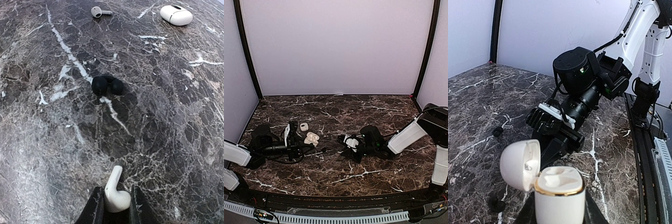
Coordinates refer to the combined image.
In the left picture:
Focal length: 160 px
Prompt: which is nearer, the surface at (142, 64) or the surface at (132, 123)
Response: The surface at (132, 123).

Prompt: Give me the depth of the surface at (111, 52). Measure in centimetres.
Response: 16.7 cm.

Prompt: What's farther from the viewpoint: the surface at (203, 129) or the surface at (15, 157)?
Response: The surface at (203, 129).

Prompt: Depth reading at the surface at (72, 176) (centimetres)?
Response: 10.2 cm.

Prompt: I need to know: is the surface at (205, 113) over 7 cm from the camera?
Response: Yes.

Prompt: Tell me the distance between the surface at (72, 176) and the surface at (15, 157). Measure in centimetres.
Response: 4.9 cm.

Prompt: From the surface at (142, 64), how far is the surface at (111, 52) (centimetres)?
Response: 3.7 cm.

